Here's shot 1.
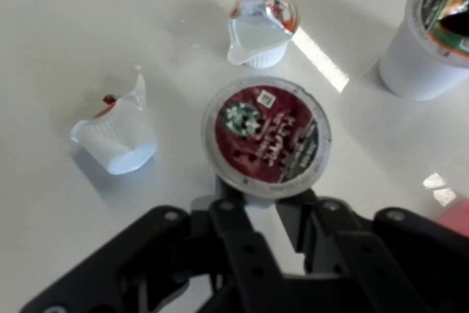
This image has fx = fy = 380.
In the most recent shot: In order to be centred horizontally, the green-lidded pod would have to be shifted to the left.
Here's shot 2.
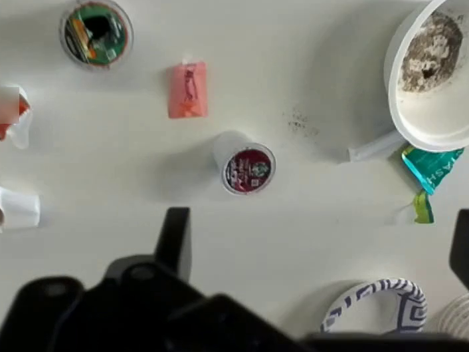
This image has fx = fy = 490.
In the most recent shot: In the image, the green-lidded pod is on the left.
